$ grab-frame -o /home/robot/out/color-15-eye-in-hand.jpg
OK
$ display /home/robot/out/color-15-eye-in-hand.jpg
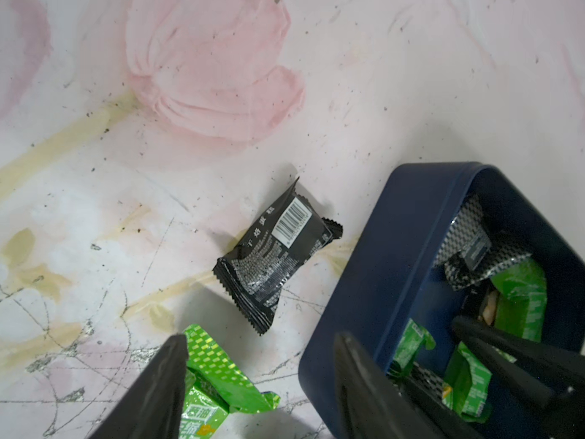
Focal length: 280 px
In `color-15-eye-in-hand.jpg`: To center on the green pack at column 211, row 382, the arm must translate left.
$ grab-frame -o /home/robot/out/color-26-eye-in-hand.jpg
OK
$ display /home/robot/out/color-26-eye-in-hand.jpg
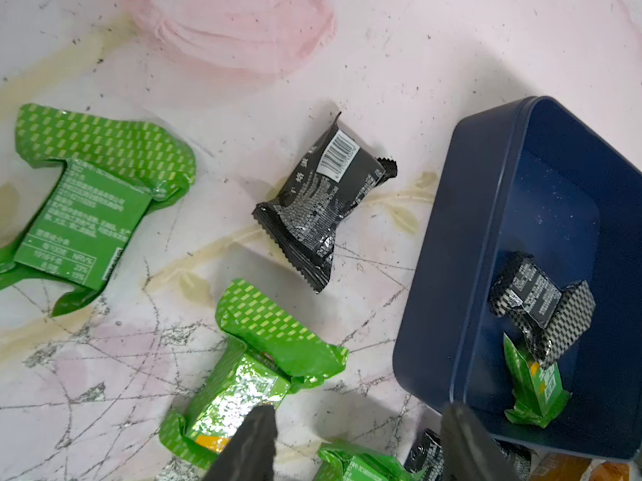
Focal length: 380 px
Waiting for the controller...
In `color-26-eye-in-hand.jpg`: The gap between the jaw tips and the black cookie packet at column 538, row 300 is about 22cm.
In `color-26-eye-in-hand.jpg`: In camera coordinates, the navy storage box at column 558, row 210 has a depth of 32cm.
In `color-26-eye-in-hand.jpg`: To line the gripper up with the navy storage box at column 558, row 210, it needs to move 17cm right.
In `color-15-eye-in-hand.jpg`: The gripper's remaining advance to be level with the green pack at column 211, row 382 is 3cm.
